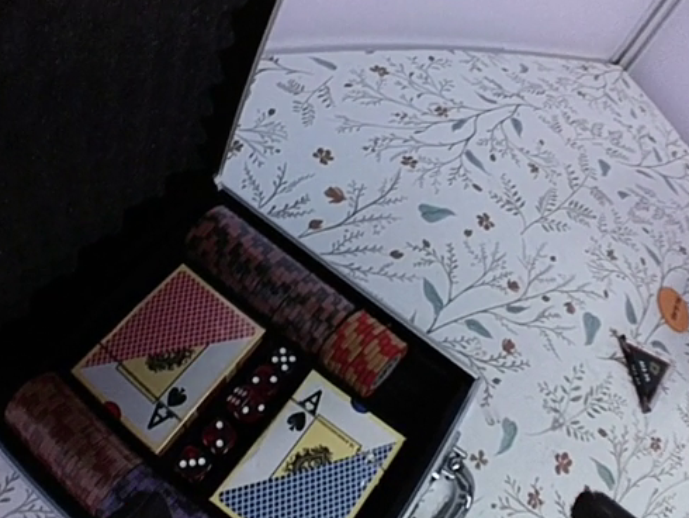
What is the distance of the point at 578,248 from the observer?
1.314 ft

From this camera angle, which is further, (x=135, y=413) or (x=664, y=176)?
(x=664, y=176)

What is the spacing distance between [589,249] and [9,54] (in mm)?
442

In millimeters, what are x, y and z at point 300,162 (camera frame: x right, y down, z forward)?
(-35, -75, 368)

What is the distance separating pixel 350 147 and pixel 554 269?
0.200 m

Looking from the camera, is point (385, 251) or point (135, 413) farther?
point (385, 251)

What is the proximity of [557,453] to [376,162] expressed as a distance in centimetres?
26.4

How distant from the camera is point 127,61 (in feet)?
0.485

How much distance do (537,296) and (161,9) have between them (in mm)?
327

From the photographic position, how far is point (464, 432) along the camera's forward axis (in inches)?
11.19

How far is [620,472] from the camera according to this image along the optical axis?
293 millimetres

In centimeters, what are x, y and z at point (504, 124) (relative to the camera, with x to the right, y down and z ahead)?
(16.5, -14.2, 46.9)

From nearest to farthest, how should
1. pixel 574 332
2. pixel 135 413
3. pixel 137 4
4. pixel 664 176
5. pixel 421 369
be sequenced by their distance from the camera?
1. pixel 137 4
2. pixel 135 413
3. pixel 421 369
4. pixel 574 332
5. pixel 664 176

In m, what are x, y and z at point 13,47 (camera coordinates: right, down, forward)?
(-0.086, -0.056, 0.096)

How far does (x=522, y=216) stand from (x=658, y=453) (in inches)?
9.35

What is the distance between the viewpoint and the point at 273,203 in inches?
13.43

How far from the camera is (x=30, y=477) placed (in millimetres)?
182

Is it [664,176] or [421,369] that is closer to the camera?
[421,369]

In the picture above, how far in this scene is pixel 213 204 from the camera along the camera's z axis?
0.929 feet

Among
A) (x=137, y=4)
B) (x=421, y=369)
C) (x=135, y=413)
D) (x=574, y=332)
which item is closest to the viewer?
(x=137, y=4)

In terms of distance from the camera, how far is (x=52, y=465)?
0.183 metres

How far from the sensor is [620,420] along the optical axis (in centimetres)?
31.7

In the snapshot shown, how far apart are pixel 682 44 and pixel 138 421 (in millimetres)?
885
